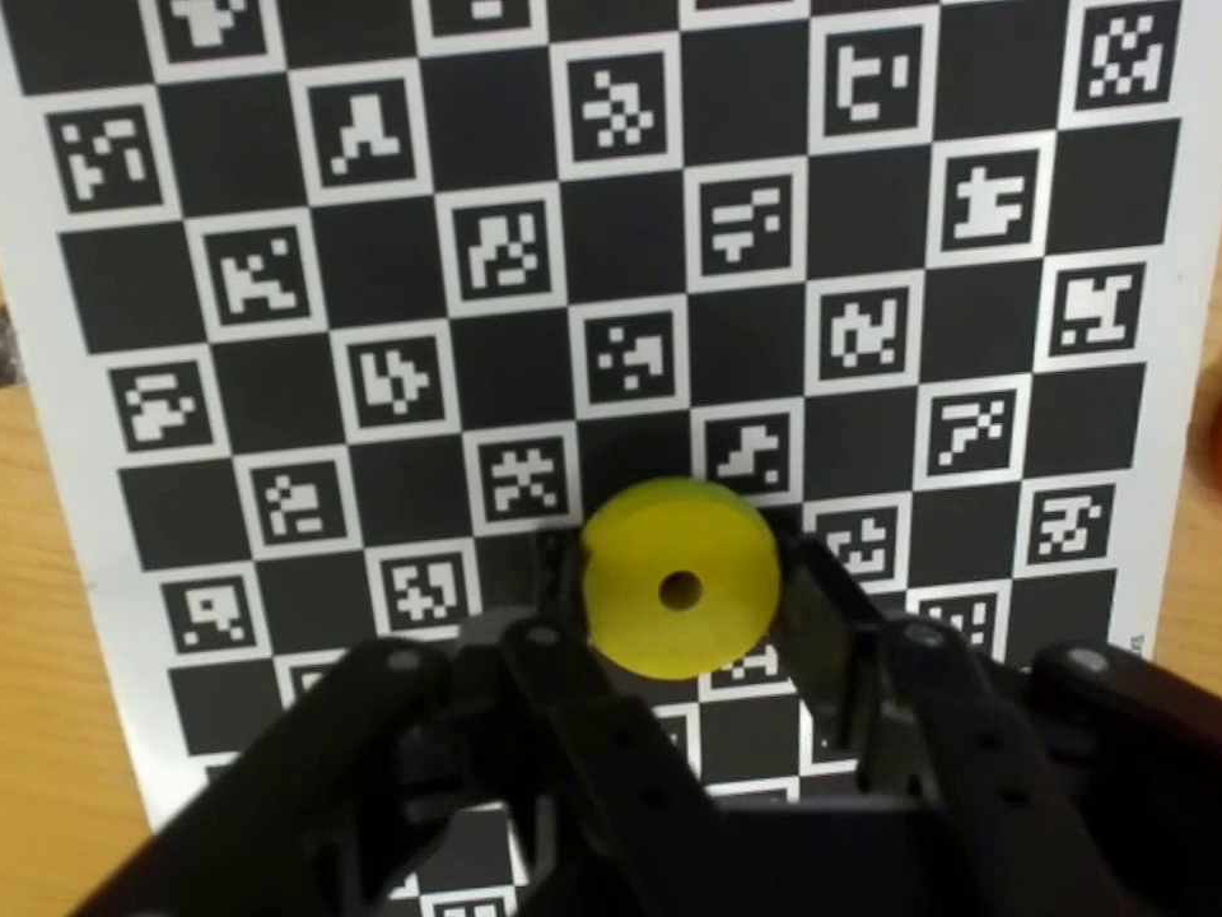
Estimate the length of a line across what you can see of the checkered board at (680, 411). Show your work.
Physical size ≈ 19.9 cm
Endpoints: (38, 411), (1186, 411)
Apparent size = 1186 - 38 = 1148 px
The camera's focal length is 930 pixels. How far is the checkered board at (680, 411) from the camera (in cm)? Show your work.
Distance = focal length · physical size / apparent size = 930 · 19.9 / 1148 = 16.1 cm
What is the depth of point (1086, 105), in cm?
14.7
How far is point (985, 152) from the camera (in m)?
0.149
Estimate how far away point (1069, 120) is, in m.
0.148
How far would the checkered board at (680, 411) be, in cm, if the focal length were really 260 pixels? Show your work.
Distance = focal length · physical size / apparent size = 260 · 19.9 / 1148 = 4.5 cm
